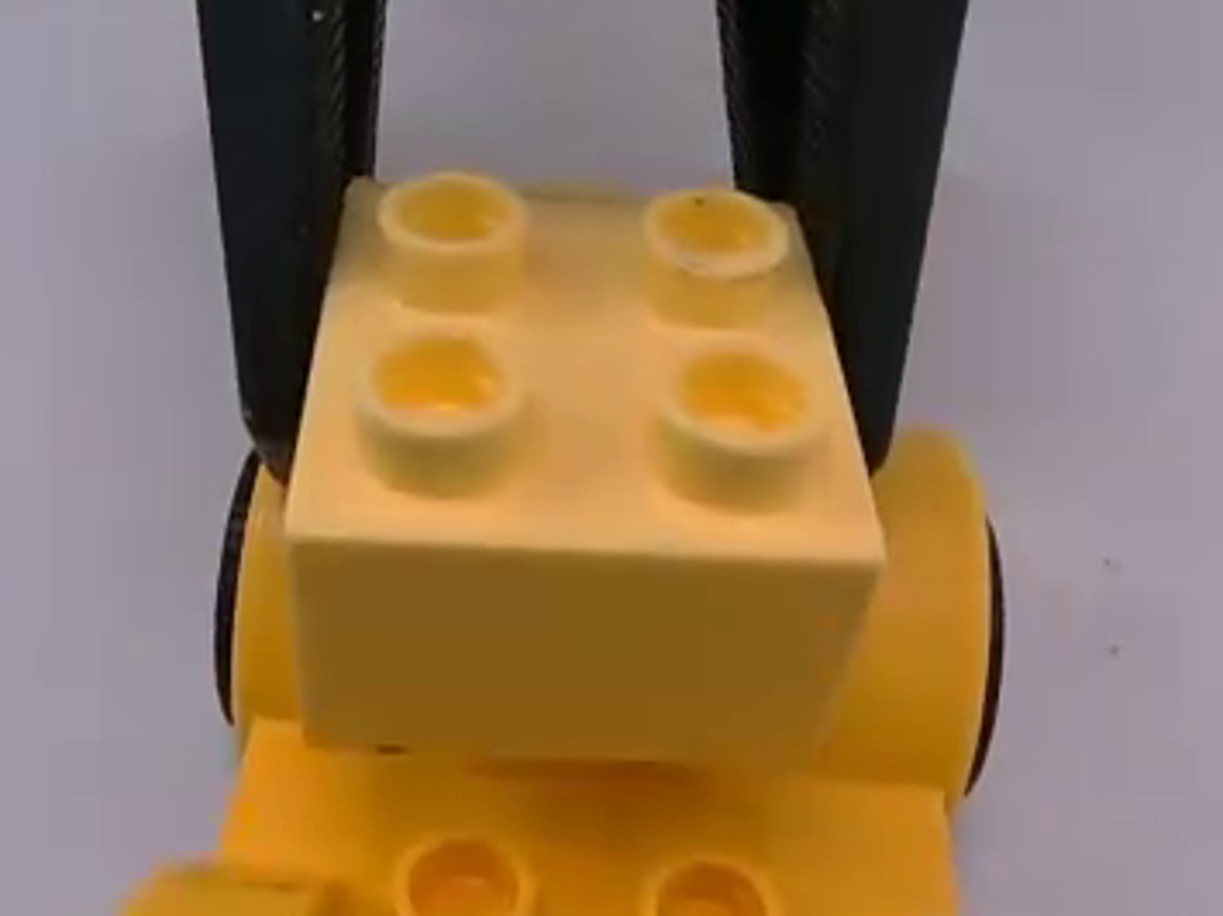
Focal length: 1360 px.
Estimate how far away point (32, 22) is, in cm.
21.4
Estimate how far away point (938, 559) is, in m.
0.102
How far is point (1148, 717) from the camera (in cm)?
13.1
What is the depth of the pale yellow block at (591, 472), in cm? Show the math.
Physical size ≈ 3.4 cm
Edge pixels: (297, 453), (871, 490)
Size in pixels = √((871 - 297)² + (490 - 453)²) = 575 px
Depth = focal length × physical size / size in pixels = 1360 × 3.4 / 575 = 8.0 cm
